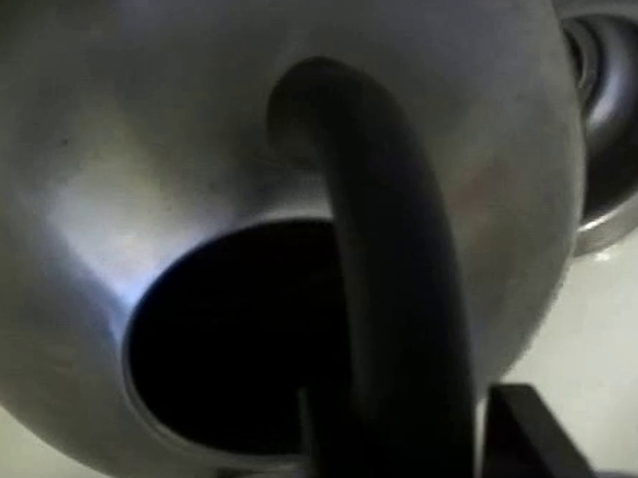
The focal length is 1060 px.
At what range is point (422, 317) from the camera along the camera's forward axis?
15.0 centimetres

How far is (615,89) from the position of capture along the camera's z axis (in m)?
0.39

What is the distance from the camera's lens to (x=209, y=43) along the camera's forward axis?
0.683 ft

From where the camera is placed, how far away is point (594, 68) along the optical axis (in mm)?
384

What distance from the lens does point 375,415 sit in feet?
0.46

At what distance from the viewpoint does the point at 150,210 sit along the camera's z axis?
0.20 metres

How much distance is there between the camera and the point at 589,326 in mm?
429
